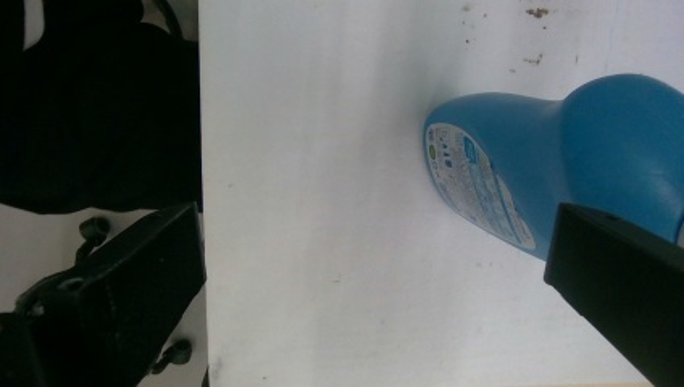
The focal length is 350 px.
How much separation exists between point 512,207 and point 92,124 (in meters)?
0.36

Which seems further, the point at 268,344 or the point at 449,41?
the point at 268,344

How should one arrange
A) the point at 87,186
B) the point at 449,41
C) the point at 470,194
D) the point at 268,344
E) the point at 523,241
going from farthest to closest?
the point at 87,186 > the point at 268,344 > the point at 449,41 > the point at 470,194 > the point at 523,241

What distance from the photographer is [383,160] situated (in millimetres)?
261

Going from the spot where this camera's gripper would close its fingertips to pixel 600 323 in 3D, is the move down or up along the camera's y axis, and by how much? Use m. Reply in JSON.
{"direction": "down", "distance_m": 0.023}

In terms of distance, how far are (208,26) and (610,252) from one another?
24.8 centimetres

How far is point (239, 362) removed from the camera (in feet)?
0.91

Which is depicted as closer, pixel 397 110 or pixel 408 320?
pixel 397 110

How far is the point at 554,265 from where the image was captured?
92 millimetres

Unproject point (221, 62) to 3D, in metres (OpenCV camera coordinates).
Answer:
(-0.081, -0.089, 0.237)

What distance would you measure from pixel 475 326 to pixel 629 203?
0.23m

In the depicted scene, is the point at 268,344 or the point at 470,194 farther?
the point at 268,344

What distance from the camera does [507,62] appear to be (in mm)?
257

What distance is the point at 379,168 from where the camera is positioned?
0.859 ft

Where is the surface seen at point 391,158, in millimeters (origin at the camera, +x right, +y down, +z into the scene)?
(37, -26, 261)

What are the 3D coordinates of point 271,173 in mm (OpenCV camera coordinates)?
(-50, -14, 254)

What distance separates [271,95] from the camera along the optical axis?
0.24 m

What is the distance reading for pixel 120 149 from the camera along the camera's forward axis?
1.106 feet

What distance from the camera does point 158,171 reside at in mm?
352

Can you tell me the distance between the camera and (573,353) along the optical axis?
1.018ft

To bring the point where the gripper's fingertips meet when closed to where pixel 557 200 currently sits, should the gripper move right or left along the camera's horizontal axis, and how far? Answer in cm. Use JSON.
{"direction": "right", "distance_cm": 5.5}

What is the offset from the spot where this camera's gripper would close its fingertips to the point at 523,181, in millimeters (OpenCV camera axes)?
(59, -11, 18)

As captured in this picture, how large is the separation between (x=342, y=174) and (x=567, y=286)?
184 millimetres

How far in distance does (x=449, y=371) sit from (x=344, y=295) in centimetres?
11.8

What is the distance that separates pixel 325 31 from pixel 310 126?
0.07m

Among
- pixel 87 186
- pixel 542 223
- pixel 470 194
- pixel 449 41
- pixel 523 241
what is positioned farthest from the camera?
pixel 87 186

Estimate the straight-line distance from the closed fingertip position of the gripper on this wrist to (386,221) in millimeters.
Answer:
160
